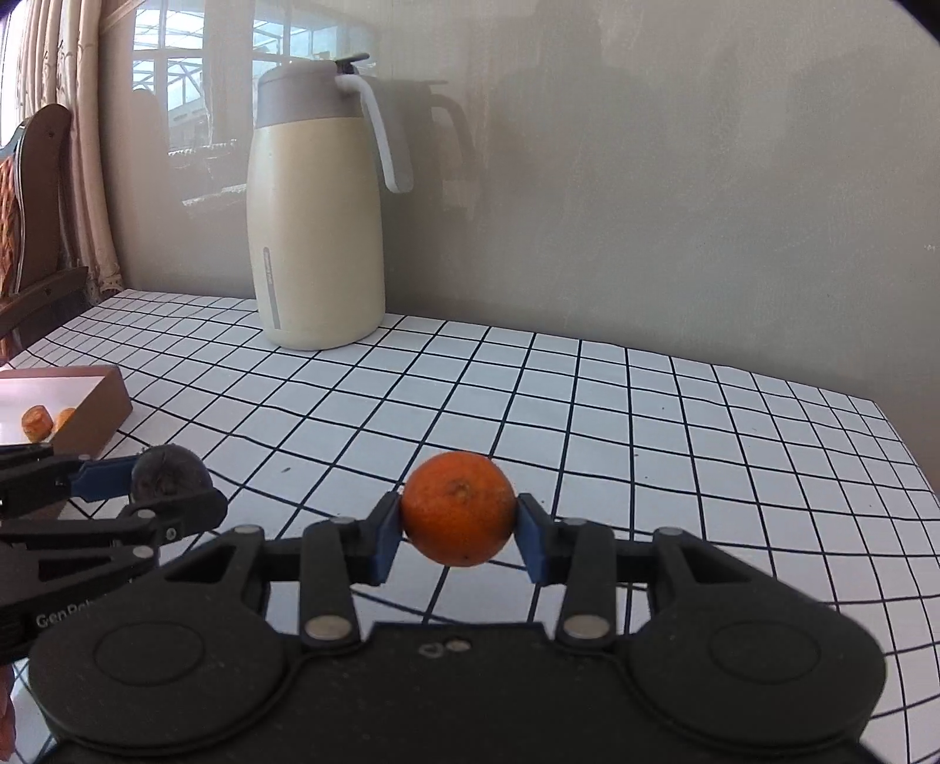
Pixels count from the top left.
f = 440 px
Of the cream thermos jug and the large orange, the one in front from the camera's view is the large orange.
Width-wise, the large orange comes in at 3.3 centimetres.
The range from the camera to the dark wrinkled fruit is 15.9 centimetres.
